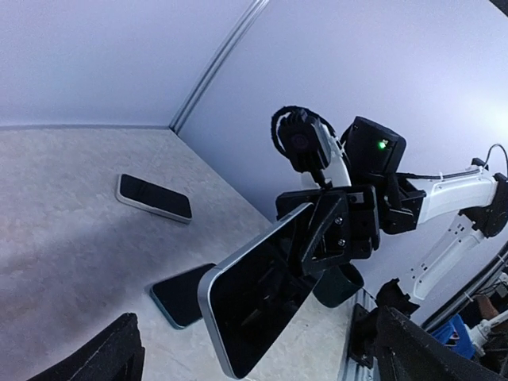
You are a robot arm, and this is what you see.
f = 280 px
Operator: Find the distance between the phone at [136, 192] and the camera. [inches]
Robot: 18.4 in
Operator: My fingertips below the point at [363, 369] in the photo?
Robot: no
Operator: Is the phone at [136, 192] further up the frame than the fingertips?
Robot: yes
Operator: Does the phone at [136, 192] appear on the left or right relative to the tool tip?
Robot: left
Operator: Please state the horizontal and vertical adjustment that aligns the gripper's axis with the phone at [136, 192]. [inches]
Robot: left by 8.2 in / down by 4.8 in
